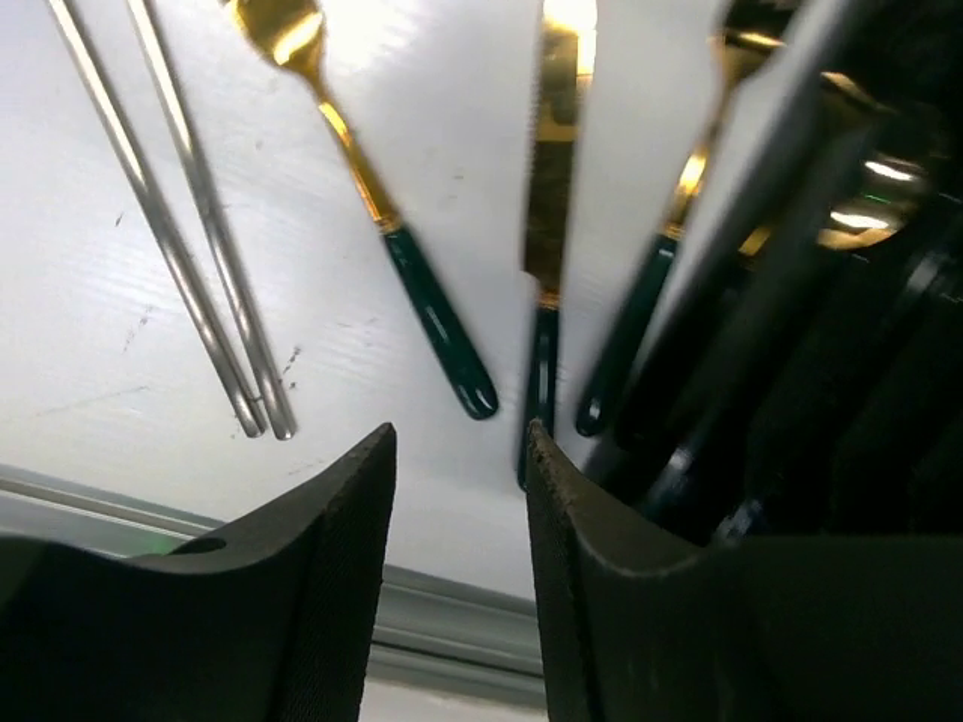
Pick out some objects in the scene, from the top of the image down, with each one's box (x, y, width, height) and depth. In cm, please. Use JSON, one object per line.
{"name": "green handled gold spoon", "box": [226, 0, 272, 420], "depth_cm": 17.4}
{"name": "green handled gold knife", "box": [518, 0, 79, 489], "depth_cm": 17.9}
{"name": "silver metal chopstick", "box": [48, 0, 217, 438], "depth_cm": 18.2}
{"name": "silver metal chopstick", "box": [128, 0, 167, 439], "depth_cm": 19.6}

